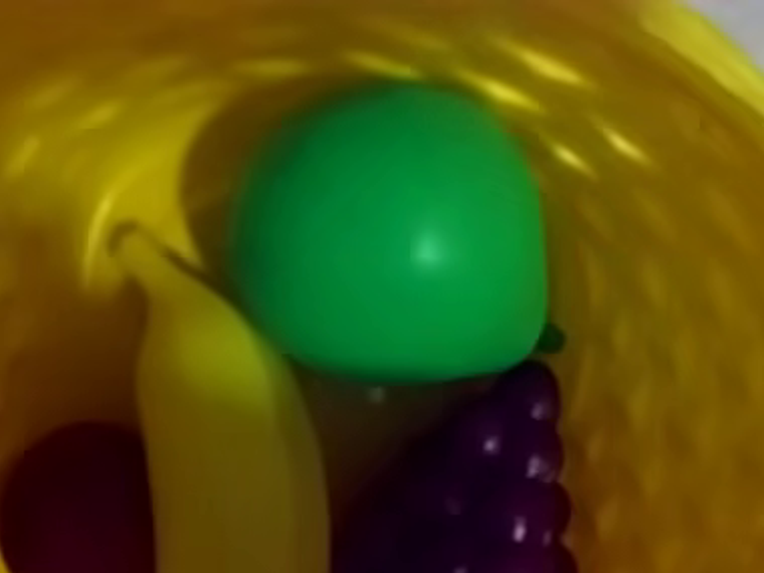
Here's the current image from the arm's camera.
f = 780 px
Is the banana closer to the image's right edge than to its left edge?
No
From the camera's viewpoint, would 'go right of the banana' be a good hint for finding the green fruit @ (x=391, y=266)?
Yes
